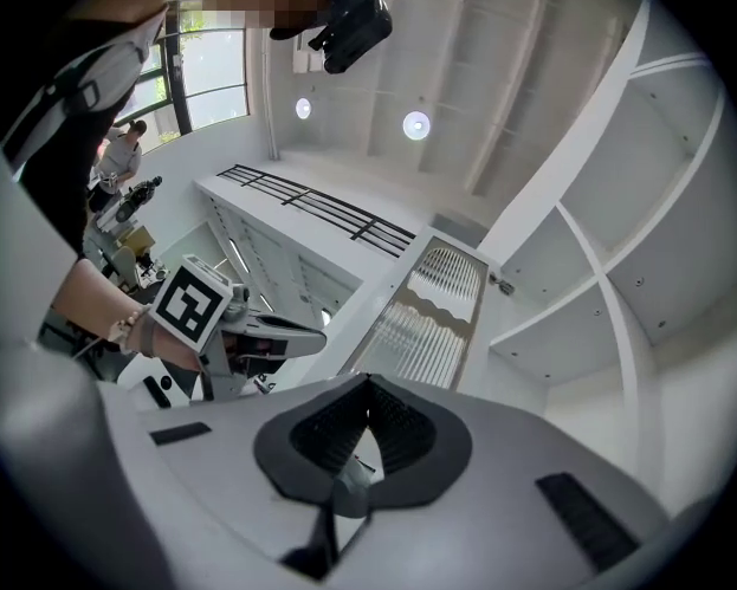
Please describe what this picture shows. A fisheye view from a gripper shows a bright white room with shelves on the right, a ribbed panel in the centre, a black railing above, and a person's arm beside a second gripper bearing a black-and-white square marker on the left.
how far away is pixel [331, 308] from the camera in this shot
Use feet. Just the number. 11.1
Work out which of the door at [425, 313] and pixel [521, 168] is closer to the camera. door at [425, 313]
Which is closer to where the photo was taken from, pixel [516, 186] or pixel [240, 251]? pixel [516, 186]
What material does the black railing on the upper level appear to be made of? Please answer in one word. Metal
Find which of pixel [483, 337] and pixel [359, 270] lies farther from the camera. pixel [359, 270]
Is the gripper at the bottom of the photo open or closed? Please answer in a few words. Its tips appear closed.
